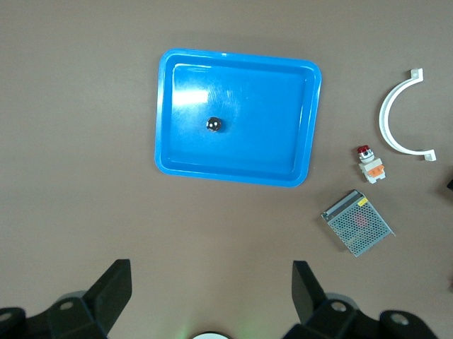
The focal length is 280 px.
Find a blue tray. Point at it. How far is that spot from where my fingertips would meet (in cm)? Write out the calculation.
Where the fingertips would meet: at (211, 276), depth ~ 16.4 cm
Blue tray: at (262, 98), depth ~ 59.2 cm
Forward = object depth - fingertip depth = 59.2 - 16.4 = 42.8 cm
Right of the fingertips ~ 8.3 cm
Down from the fingertips ~ -22.2 cm
Total distance = sqrt(forward**2 + right**2 + down**2) = sqrt(42.8**2 + 8.3**2 + (-22.2)**2) = 48.9 cm
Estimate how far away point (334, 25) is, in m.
0.56
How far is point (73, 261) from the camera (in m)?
0.68
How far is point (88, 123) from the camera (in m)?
0.61
